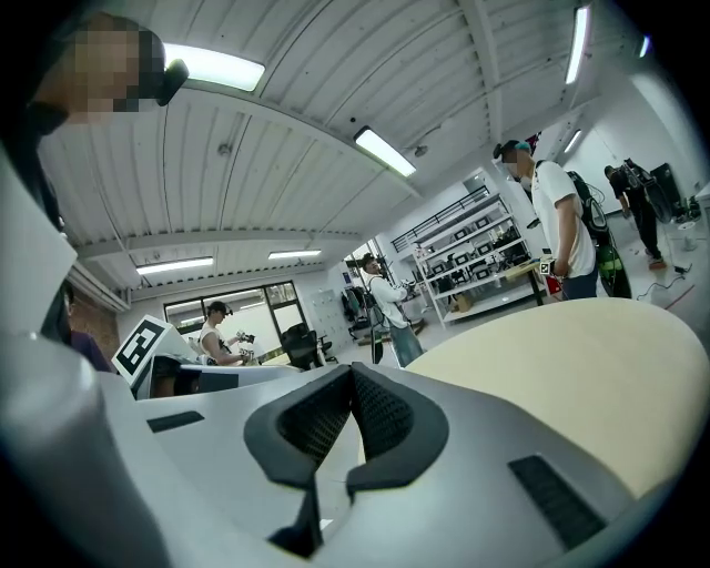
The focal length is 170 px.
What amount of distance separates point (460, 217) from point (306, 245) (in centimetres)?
354.7

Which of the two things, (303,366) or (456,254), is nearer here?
(303,366)

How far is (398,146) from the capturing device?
2.060 m

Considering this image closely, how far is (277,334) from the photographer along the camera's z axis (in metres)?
4.328

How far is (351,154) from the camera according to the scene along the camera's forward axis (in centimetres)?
174.6

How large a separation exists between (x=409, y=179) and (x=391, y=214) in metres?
1.148

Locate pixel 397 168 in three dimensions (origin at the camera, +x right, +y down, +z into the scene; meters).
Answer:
(0.633, -1.515, 2.006)

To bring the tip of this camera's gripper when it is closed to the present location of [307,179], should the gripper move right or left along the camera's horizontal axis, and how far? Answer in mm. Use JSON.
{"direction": "left", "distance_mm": 609}

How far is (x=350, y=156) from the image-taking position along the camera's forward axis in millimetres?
1989

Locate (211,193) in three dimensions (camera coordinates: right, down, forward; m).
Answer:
(-1.750, -1.066, 1.596)

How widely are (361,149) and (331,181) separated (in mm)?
717

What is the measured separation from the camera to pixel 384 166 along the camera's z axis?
7.023 ft

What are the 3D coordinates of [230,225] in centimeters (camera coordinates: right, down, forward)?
(-196.3, -86.0, 230.7)

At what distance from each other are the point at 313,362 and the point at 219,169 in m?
2.589

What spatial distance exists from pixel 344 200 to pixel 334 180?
0.616 m

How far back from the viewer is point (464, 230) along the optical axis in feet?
8.815

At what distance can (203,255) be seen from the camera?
261.2cm

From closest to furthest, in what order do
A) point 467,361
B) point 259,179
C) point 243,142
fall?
point 467,361, point 243,142, point 259,179

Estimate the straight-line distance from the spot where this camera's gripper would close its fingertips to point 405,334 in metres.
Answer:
1.841

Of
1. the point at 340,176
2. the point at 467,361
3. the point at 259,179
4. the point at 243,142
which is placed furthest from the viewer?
the point at 340,176

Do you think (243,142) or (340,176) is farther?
(340,176)

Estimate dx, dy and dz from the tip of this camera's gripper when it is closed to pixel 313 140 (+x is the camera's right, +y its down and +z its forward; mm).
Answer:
(-425, -1633, 1461)

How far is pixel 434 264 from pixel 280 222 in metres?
3.160

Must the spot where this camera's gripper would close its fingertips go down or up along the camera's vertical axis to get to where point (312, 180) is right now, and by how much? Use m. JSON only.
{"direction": "up", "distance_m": 1.478}

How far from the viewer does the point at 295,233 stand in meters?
3.297

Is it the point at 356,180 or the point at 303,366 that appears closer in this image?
the point at 303,366

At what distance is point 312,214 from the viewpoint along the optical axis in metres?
3.018
